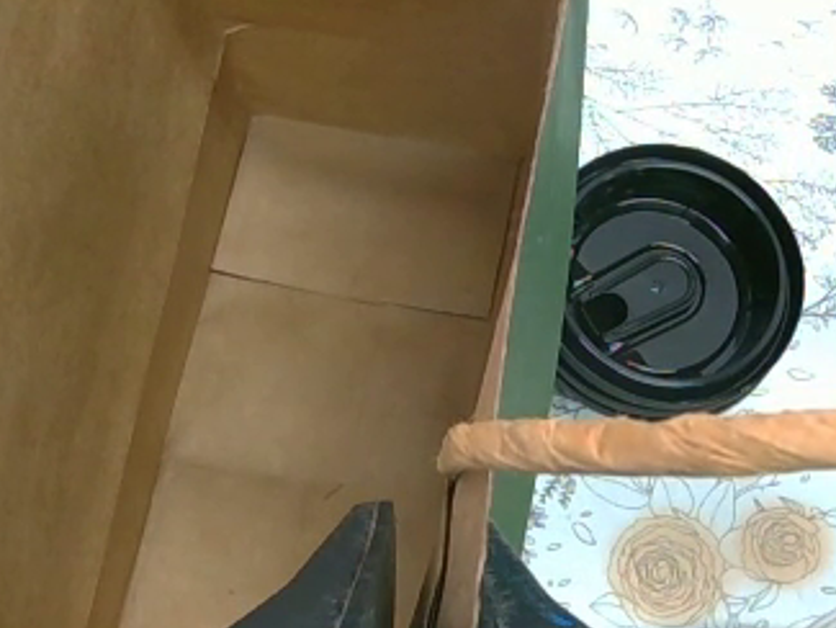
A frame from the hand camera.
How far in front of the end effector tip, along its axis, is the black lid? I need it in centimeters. 17.1 cm.
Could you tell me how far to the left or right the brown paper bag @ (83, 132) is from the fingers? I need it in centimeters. Left 8.2 cm.
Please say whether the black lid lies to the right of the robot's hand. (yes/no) Yes.
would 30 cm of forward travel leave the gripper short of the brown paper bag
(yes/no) No.
